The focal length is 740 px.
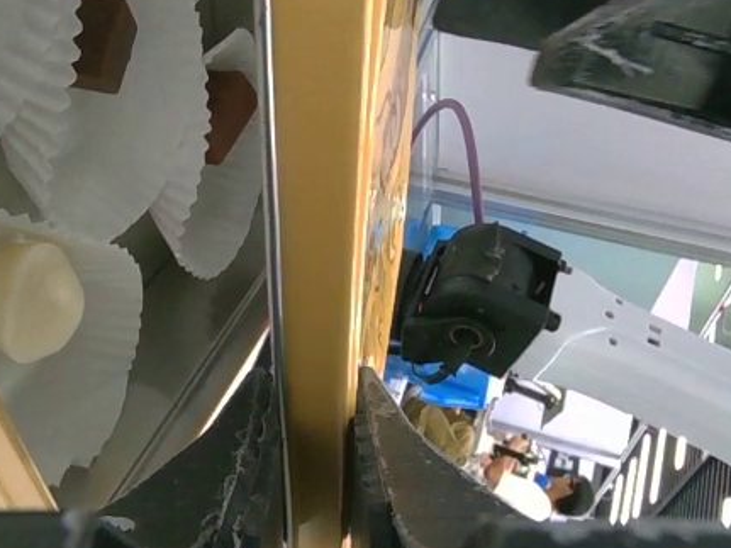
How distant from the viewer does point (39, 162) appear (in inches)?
6.61

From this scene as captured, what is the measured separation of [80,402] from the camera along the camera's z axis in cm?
21.7

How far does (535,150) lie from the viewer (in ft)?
2.57

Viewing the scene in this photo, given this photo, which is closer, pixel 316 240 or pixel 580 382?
pixel 316 240

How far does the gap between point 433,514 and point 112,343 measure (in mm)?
172

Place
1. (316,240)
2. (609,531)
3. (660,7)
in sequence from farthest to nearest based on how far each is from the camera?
(660,7) > (316,240) > (609,531)

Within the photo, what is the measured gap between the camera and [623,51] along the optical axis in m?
0.21

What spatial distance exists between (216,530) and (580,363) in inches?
15.72

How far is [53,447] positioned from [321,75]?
0.17 metres

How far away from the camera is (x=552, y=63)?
0.20 metres

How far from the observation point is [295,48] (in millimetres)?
76

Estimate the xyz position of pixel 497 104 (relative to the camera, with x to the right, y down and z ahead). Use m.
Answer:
(0.132, -0.174, 0.754)

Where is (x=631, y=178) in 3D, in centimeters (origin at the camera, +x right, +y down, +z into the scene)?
(27.2, -10.0, 77.4)

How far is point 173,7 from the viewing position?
20.9 centimetres

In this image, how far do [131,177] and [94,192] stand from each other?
0.02 metres

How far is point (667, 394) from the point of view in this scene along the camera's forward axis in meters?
0.44

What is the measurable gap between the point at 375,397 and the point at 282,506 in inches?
0.88

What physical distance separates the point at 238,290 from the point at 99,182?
0.298 feet

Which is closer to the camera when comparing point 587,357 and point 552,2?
point 552,2

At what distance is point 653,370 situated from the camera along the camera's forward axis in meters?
0.44

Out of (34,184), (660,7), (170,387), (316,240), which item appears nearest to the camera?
(316,240)

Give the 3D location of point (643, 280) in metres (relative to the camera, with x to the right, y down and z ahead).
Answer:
(0.322, 0.005, 0.879)

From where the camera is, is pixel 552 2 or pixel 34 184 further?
pixel 552 2
